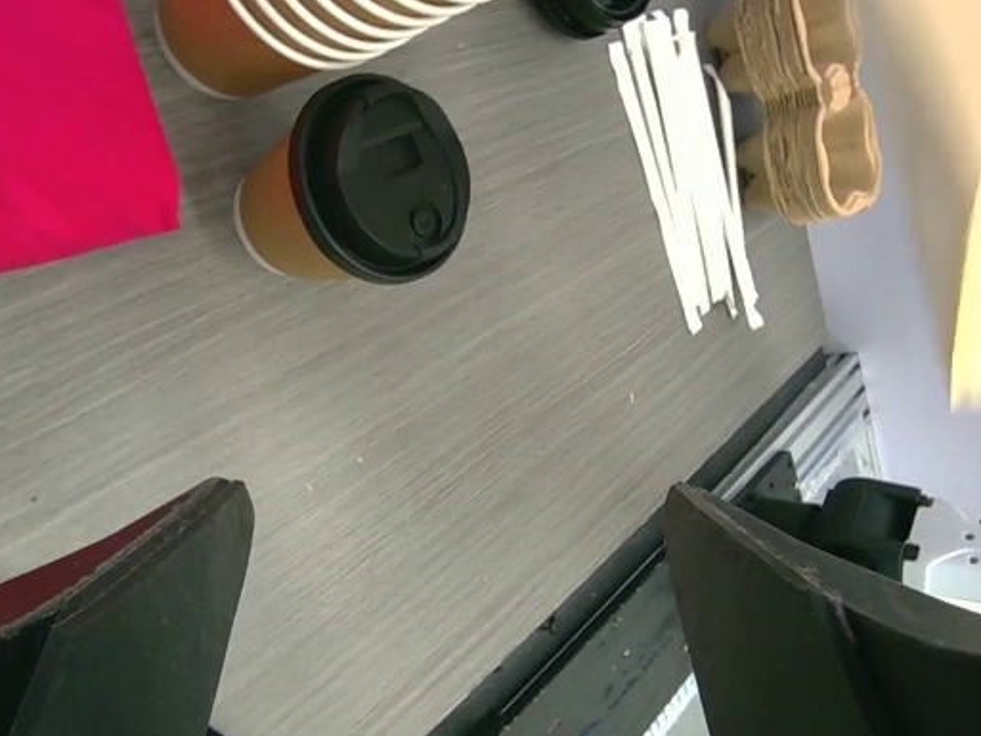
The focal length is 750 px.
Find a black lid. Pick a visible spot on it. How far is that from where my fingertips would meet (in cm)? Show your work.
Where the fingertips would meet: at (455, 493), depth ~ 14.9 cm
Black lid: at (379, 169), depth ~ 30.8 cm
Ahead = object depth - fingertip depth = 30.8 - 14.9 = 15.9 cm
Right of the fingertips ~ -3.5 cm
Down from the fingertips ~ -11.4 cm
Straight-line distance = sqrt(ahead**2 + right**2 + down**2) = sqrt(15.9**2 + (-3.5)**2 + (-11.4)**2) = 19.9 cm
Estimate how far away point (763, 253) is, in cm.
72.9
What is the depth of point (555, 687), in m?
0.527
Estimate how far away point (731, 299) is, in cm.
67.9
